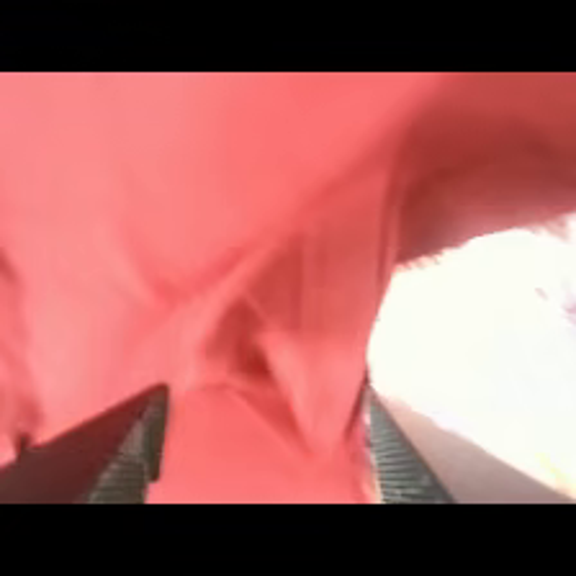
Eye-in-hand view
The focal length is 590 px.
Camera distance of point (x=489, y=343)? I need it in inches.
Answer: Around 7.6 inches
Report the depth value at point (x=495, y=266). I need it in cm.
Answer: Around 18.2 centimeters
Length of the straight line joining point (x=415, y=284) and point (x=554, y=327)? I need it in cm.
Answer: Around 4.4 centimeters
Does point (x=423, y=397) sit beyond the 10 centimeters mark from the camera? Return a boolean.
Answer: True
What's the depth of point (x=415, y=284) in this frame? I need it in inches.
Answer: Around 7.8 inches
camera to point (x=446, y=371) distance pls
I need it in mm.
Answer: Around 207 millimeters
